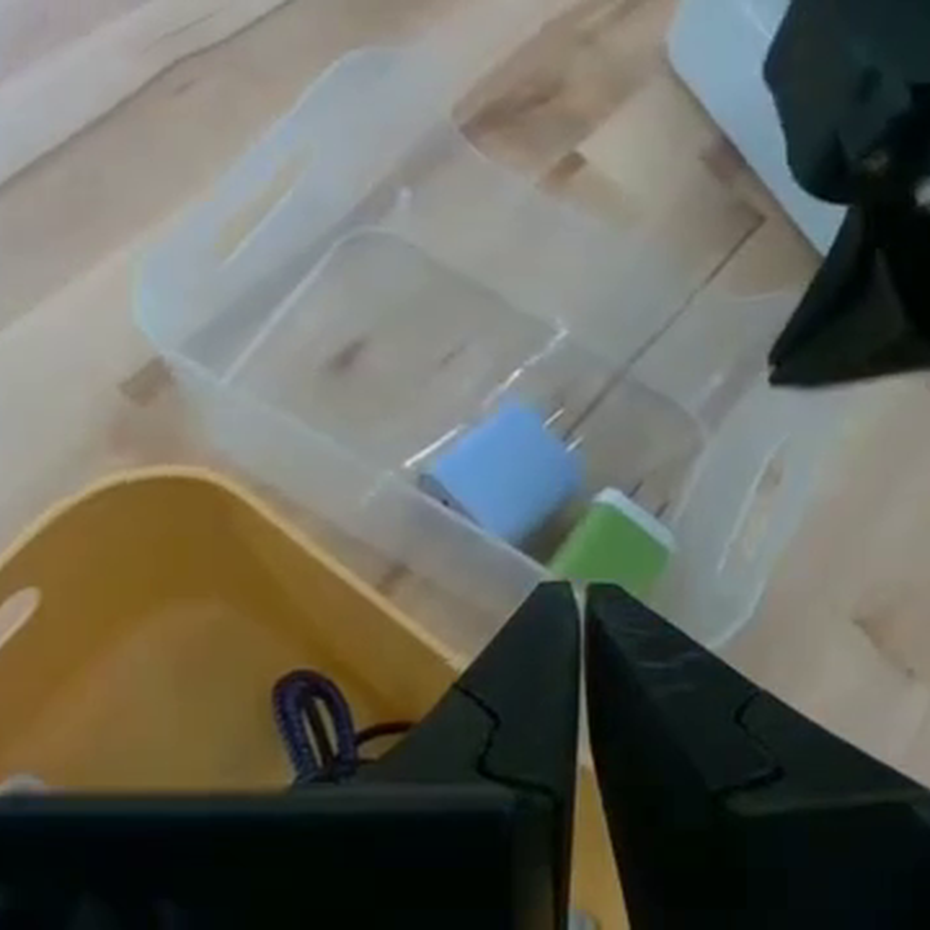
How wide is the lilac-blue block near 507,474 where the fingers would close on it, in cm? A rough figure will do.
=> About 4 centimeters
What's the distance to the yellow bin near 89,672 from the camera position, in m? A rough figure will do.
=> About 0.26 meters
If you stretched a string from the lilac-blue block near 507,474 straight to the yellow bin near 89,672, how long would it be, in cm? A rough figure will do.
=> About 15 centimeters
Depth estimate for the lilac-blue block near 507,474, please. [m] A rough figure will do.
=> About 0.29 meters
